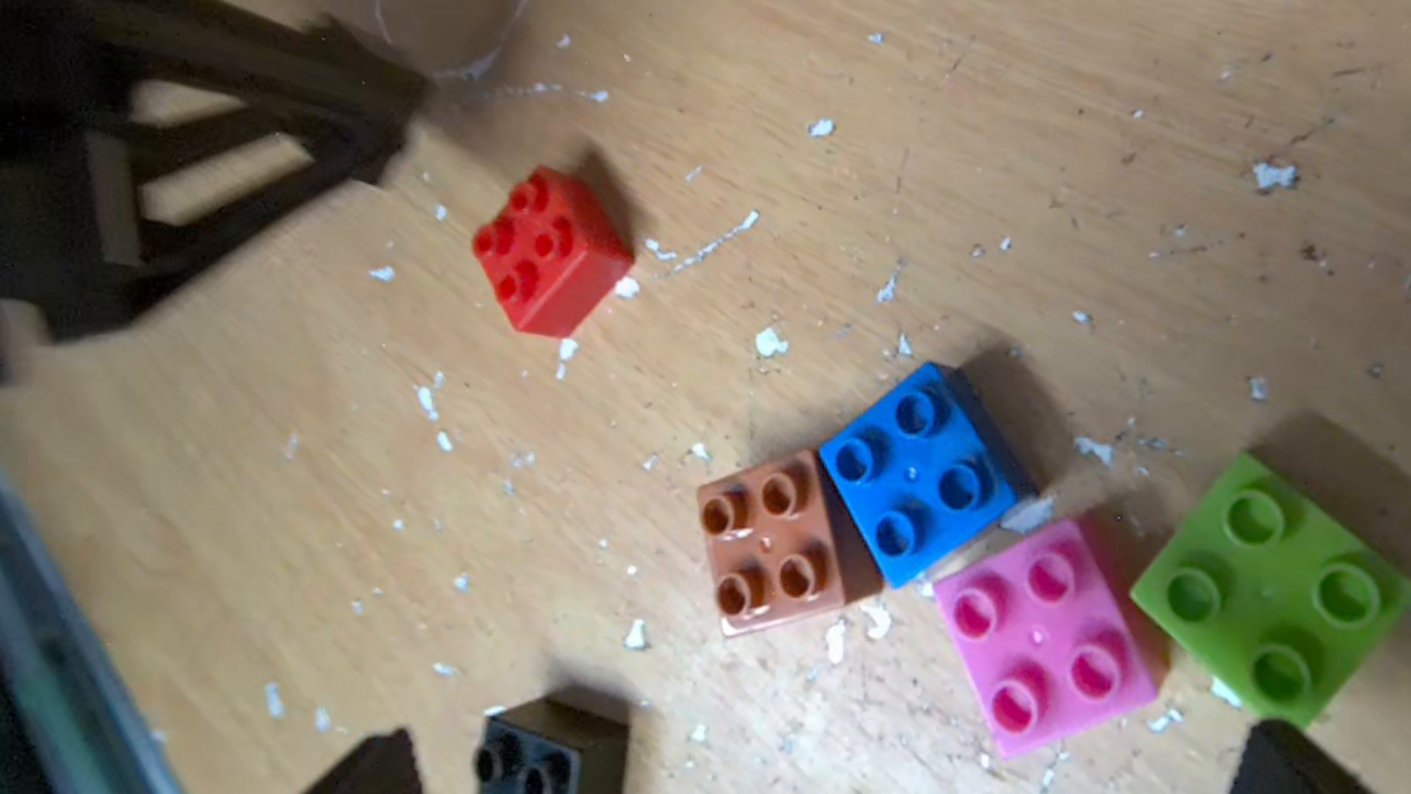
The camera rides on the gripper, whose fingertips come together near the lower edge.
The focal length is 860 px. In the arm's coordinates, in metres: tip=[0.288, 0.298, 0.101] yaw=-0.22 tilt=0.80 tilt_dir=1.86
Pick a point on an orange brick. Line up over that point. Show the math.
Orange brick: pixel (781, 541)
Spot straight below the gripper: (990, 659)
Gap right in the image ≈ -0.045 m
Gap up in the image ≈ 0.019 m
Image right, in the arm's axes = (cos(yaw), sin(yaw)) = (cos(-0.22), sin(-0.22)) = (0.976, -0.218)
Image up, in the arm's axes = (-sin(yaw), cos(yaw)) = (0.218, 0.976)
Move = gap right × image right + gap up × image up = -0.045 × (0.976, -0.218) + 0.019 × (0.218, 0.976) = (-0.040, 0.028) m
New position = tip + move = (0.288, 0.298) + (-0.040, 0.028) = (0.248, 0.326) m
Length of the move = √((-0.040)² + 0.028²) = 0.049 m
Lined up before the move (within 0.02 m)? 0.049 ≥ 0.02, so no
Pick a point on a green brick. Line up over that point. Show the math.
Green brick: pixel (1272, 586)
Spot straight below the gripper: (990, 659)
Gap right in the image ≈ 0.049 m
Gap up in the image ≈ 0.014 m
Image right, in the arm's axes = (cos(yaw), sin(yaw)) = (cos(-0.22), sin(-0.22)) = (0.976, -0.218)
Image up, in the arm's axes = (-sin(yaw), cos(yaw)) = (0.218, 0.976)
Move = gap right × image right + gap up × image up = 0.049 × (0.976, -0.218) + 0.014 × (0.218, 0.976) = (0.051, 0.003) m
New position = tip + move = (0.288, 0.298) + (0.051, 0.003) = (0.339, 0.301) m
Length of the move = √(0.051² + 0.003²) = 0.051 m
Lined up before the move (within 0.02 m)? 0.051 ≥ 0.02, so no
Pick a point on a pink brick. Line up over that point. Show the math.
Pink brick: pixel (1047, 632)
Spot straight below the gripper: (990, 659)
Gap right in the image ≈ 0.011 m
Gap up in the image ≈ 0.005 m
Image right, in the arm's axes = (cos(yaw), sin(yaw)) = (cos(-0.22), sin(-0.22)) = (0.976, -0.218)
Image up, in the arm's axes = (-sin(yaw), cos(yaw)) = (0.218, 0.976)
Move = gap right × image right + gap up × image up = 0.011 × (0.976, -0.218) + 0.005 × (0.218, 0.976) = (0.012, 0.002) m
New position = tip + move = (0.288, 0.298) + (0.012, 0.002) = (0.300, 0.300) m
Length of the move = √(0.012² + 0.002²) = 0.012 m
Lined up before the move (within 0.02 m)? 0.012 < 0.02, so yes
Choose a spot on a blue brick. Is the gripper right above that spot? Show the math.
Blue brick: pixel (925, 470)
Spot straight below the gripper: (990, 659)
Gap right in the image ≈ -0.011 m
Gap up in the image ≈ 0.032 m
Image right, in the arm's axes = (cos(yaw), sin(yaw)) = (cos(-0.22), sin(-0.22)) = (0.976, -0.218)
Image up, in the arm's axes = (-sin(yaw), cos(yaw)) = (0.218, 0.976)
Move = gap right × image right + gap up × image up = -0.011 × (0.976, -0.218) + 0.032 × (0.218, 0.976) = (-0.004, 0.034) m
New position = tip + move = (0.288, 0.298) + (-0.004, 0.034) = (0.284, 0.332) m
Length of the move = √((-0.004)² + 0.034²) = 0.034 m
Lined up (within 0.02 m)? 0.034 ≥ 0.02, so no
